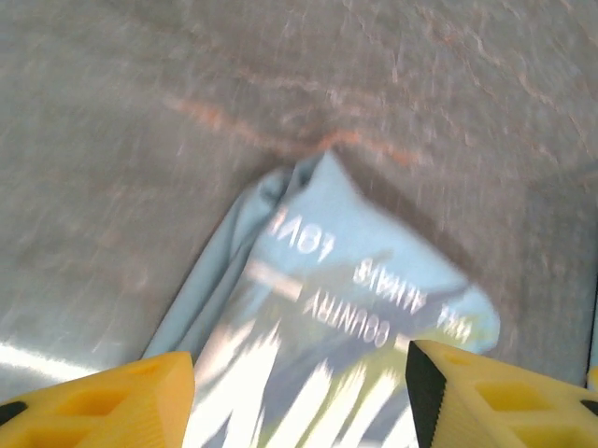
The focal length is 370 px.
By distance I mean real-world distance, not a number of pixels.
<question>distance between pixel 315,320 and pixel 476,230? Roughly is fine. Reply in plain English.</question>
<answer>The direct distance between pixel 315,320 and pixel 476,230 works out to 18 cm.</answer>
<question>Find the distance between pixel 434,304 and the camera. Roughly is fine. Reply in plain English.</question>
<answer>In camera coordinates, pixel 434,304 has a depth of 26 cm.</answer>
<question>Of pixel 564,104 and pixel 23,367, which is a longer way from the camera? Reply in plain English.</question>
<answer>Of pixel 564,104 and pixel 23,367, the camera is farther from pixel 564,104.</answer>
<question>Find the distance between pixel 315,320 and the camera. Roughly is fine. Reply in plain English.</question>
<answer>The estimated depth of pixel 315,320 from the camera is 22 cm.</answer>
